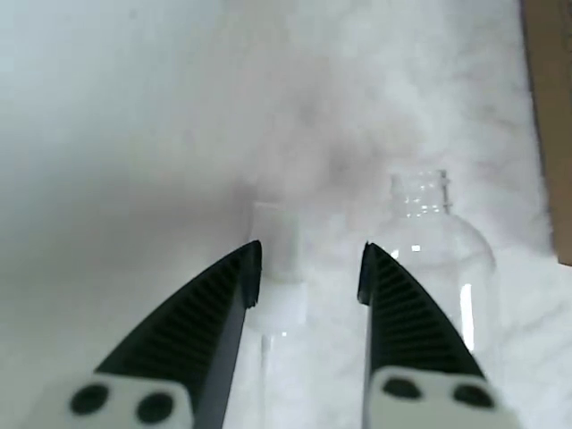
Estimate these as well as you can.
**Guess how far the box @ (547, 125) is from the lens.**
16.9 cm.

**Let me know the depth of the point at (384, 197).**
16.6 cm.

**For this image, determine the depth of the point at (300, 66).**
15.8 cm.

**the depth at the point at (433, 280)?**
17.0 cm.

